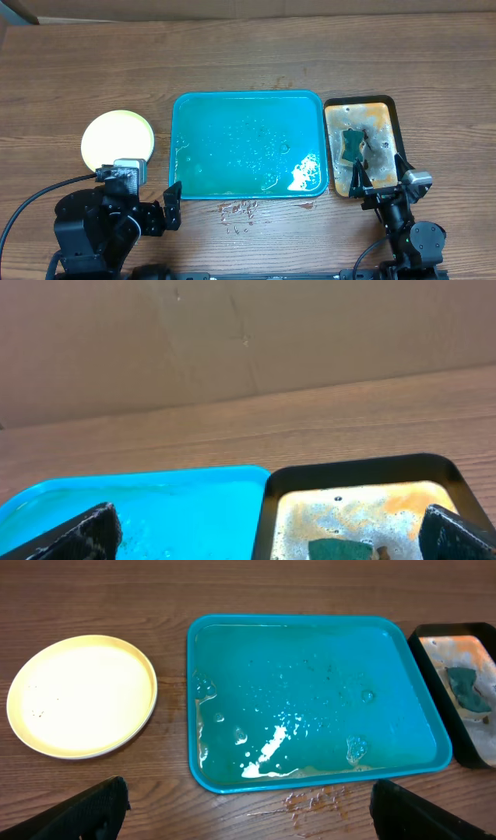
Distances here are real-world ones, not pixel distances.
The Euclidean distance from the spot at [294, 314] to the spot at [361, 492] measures 34.7cm.
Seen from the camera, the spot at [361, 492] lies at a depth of 33.5cm.
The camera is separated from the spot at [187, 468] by 48.6cm.
